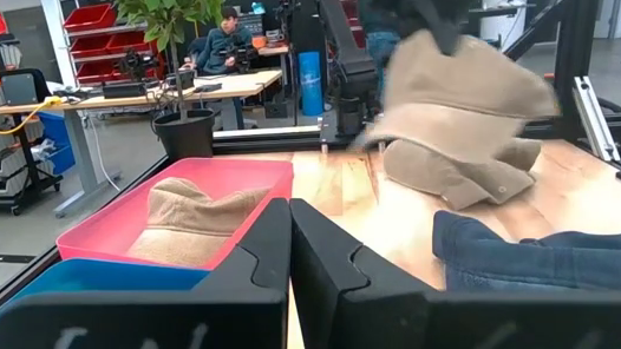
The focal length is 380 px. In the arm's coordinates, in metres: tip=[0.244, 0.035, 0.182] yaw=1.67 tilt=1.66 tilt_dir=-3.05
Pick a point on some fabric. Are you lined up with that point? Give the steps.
Fabric: at (573, 259)
Where the gripper would land if lowered vertically: below the image
Gap right in the image ~ 0.214 m
Gap up in the image ~ 0.148 m
Image right, in the arm's axes = (cos(yaw), sin(yaw)) = (cos(1.67), sin(1.67)) = (-0.099, 0.995)
Image up, in the arm's axes = (-sin(yaw), cos(yaw)) = (-0.995, -0.099)
Move = gap right * image right + gap up * image up = 0.214 * (-0.099, 0.995) + 0.148 * (-0.995, -0.099) = (-0.168, 0.198) m
Goal = tip + move = (0.244, 0.035) + (-0.168, 0.198) = (0.076, 0.233) m
Distance to move = sqrt((-0.168)**2 + 0.198**2) = 0.260 m
Lined up (within 0.02 m)? 0.260 >= 0.02, so no
